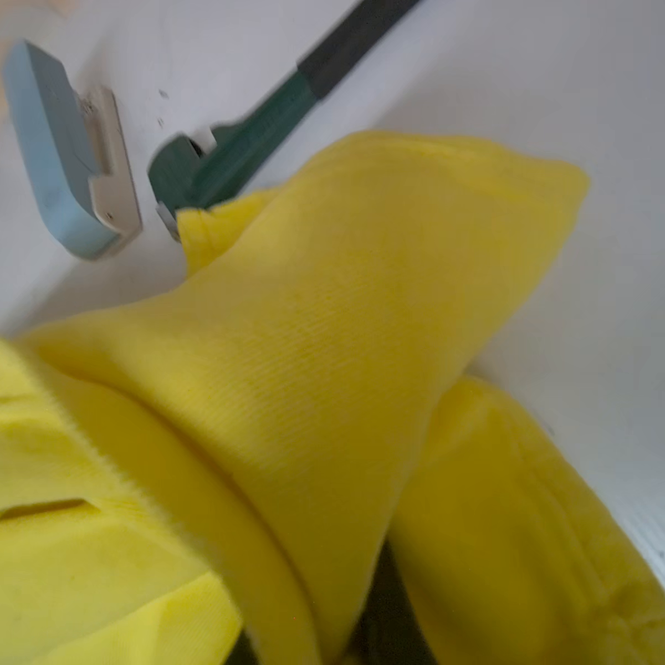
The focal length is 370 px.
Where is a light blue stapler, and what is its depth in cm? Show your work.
Pixel: (68, 130)
Opposite edges: (47, 54), (104, 255)
Size in the image = sqrt((104 - 47)^2 + (255 - 54)^2) = 209 px
Physical size: about 14.6 cm
Distance = focal length * physical size / size in the image = 370 * 14.6 / 209 = 25.8 cm
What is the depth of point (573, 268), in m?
0.151
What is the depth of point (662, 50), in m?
0.151
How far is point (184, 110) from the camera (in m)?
0.275
